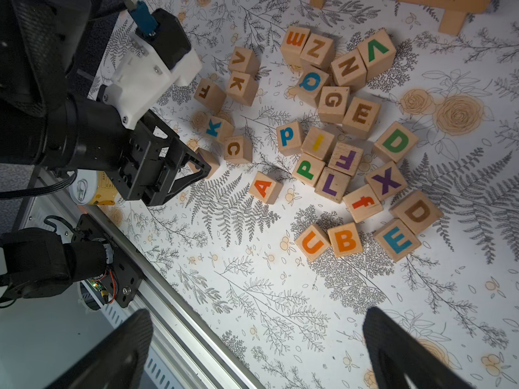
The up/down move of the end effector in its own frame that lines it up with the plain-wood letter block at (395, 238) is 4.3 cm down.
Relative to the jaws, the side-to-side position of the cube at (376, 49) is 12.7 cm right.
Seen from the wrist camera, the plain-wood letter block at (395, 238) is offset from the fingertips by 13.7 cm right.
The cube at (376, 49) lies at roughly 23.3 cm from the camera.
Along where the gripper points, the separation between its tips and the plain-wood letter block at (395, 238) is 11.3 cm.
